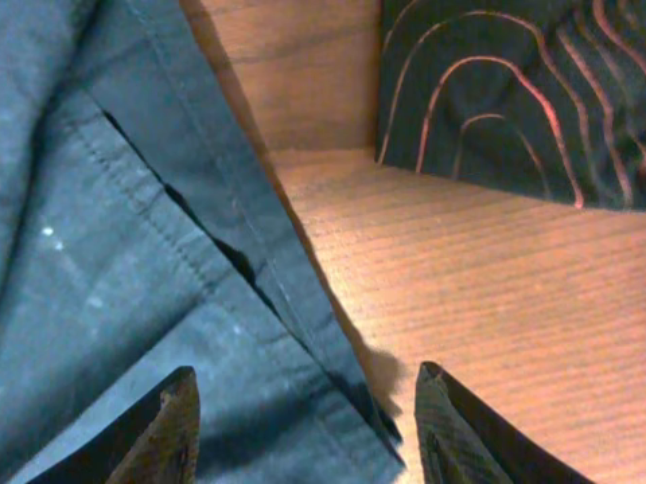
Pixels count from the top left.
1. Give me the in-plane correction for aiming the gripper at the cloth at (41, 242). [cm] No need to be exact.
Lining the jaws up with the cloth at (41, 242) requires a translation of 10 cm left and 0 cm up.
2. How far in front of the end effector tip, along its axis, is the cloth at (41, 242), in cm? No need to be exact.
In the gripper's forward direction, the gap from the tips to the cloth at (41, 242) measures 7 cm.
